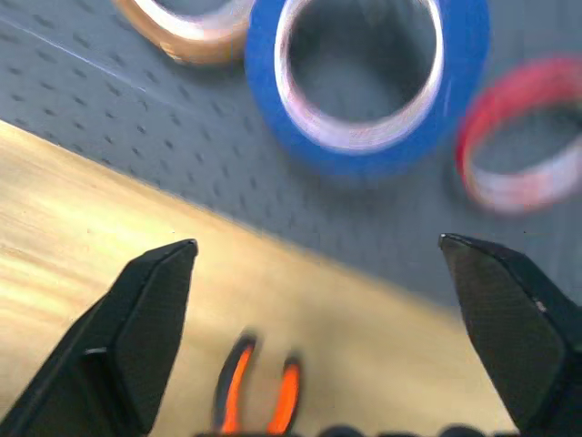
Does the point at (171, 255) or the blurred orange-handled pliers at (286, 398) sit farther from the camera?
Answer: Comparing how far the point at (171, 255) and the blurred orange-handled pliers at (286, 398) are from the camera, the farther is the blurred orange-handled pliers at (286, 398).
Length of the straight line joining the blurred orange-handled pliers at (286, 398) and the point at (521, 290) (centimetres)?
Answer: The vector from the blurred orange-handled pliers at (286, 398) to the point at (521, 290) has a length of 22.1 cm.
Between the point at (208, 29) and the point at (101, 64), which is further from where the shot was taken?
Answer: Of the point at (101, 64) and the point at (208, 29), the more remote from the camera is the point at (101, 64).
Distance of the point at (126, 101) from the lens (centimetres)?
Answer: The image puts the point at (126, 101) at a depth of 25.1 cm.
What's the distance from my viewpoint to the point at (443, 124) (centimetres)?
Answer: By my estimate, the point at (443, 124) is 17.2 cm from the camera.
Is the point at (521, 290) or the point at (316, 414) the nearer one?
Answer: Between the point at (316, 414) and the point at (521, 290), the nearer to the camera turns out to be the point at (521, 290).
